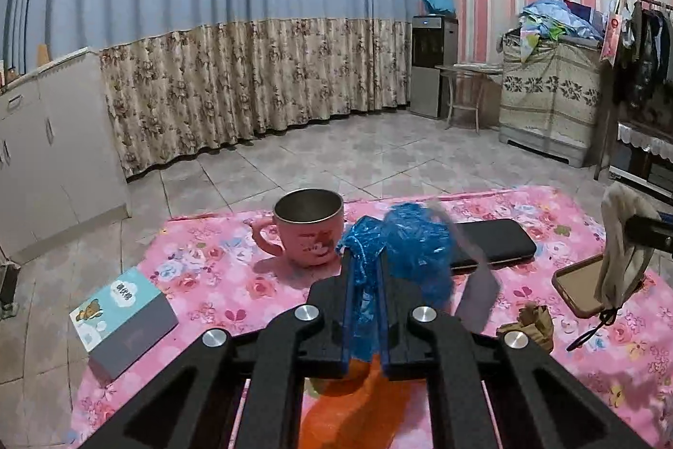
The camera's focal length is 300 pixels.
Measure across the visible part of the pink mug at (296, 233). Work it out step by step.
Actual size ~ 9.2 cm
Edges: (294, 190), (298, 266)
Apparent size = sqrt((298 - 294)**2 + (266 - 190)**2) = 76 px
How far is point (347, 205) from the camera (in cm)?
45.5
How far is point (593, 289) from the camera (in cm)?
26.2
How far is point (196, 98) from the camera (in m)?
1.850
